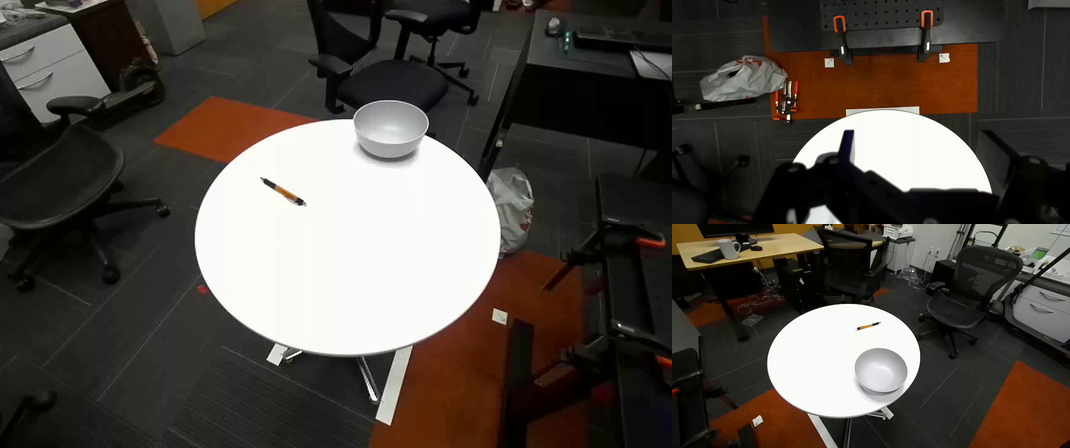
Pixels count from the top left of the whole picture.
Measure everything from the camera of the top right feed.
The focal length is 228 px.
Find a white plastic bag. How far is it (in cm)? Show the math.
Location: (746, 79)
Endpoints: (738, 59), (748, 98)
Size in the image = √((748 − 738)² + (98 − 59)²) = 40 px
Actual size ≈ 21.4 cm
Depth = focal length × actual size / size in the image = 228 × 21.4 / 40 = 122.0 cm
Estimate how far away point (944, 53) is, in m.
1.288
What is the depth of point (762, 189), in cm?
144.1
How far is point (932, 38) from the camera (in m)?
0.587
